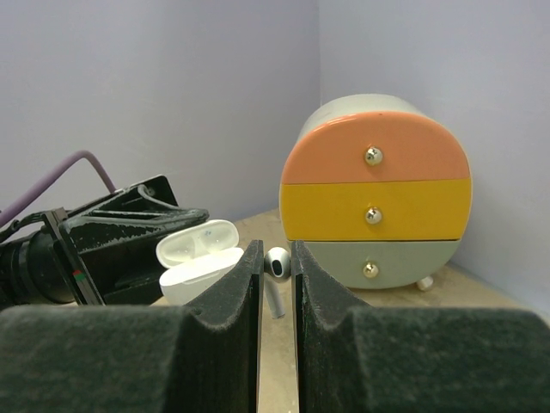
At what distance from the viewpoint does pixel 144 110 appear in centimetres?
59.8

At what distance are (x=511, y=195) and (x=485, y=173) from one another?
4.6cm

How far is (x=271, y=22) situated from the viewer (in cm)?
64.6

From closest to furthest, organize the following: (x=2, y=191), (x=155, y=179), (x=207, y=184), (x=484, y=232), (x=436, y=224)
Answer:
(x=155, y=179)
(x=436, y=224)
(x=484, y=232)
(x=2, y=191)
(x=207, y=184)

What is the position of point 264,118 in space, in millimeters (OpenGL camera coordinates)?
(-35, 194, -708)

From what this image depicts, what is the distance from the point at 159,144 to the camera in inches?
24.78

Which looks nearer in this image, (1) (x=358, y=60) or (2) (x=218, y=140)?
(1) (x=358, y=60)

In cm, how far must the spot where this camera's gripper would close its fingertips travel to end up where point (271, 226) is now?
53.3

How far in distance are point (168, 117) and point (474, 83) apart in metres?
0.497

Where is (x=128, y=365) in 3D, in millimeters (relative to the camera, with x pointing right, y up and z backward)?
(-14, -14, -31)

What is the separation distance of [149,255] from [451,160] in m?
0.327

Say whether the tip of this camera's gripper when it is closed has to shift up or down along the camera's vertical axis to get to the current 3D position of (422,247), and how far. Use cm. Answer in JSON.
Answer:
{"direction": "down", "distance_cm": 2.9}

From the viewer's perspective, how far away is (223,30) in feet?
2.004

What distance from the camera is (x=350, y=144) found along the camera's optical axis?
1.251ft

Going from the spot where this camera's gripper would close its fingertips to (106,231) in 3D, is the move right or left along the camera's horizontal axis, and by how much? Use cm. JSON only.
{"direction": "left", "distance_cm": 9.9}

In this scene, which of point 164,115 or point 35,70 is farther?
point 164,115

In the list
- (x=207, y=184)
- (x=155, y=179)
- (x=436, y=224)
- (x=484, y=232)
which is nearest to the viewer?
(x=155, y=179)

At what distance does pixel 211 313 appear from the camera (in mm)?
73

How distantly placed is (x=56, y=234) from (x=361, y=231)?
0.324 metres

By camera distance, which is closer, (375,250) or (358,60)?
(375,250)

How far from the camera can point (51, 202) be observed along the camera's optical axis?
0.578m

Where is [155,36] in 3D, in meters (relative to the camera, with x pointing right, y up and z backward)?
(-0.211, 0.295, -0.565)

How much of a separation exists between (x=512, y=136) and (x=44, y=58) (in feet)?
2.202

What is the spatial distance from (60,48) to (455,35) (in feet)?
1.890

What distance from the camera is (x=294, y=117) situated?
0.741m

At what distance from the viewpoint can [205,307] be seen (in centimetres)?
7.6

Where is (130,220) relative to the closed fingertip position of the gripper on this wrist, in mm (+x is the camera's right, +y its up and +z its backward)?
(-85, 10, -44)
